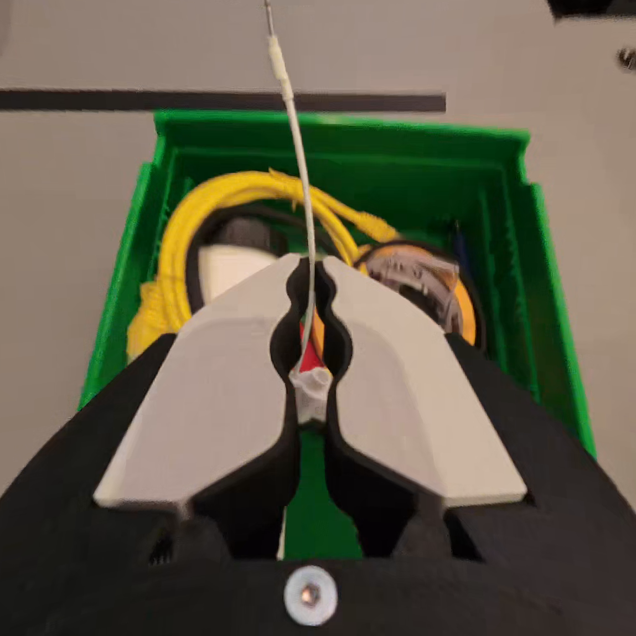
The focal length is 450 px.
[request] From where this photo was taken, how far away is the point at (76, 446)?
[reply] 7.3 centimeters
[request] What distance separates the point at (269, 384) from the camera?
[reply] 8.4 centimeters
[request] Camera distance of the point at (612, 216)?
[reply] 34.8 centimeters
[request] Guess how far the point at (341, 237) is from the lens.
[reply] 24.7 centimeters
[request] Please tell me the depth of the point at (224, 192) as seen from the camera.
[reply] 20.9 centimeters
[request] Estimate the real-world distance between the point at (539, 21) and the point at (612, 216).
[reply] 22.4 centimeters
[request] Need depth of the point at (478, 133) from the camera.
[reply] 24.3 centimeters
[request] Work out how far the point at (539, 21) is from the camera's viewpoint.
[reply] 41.8 centimeters
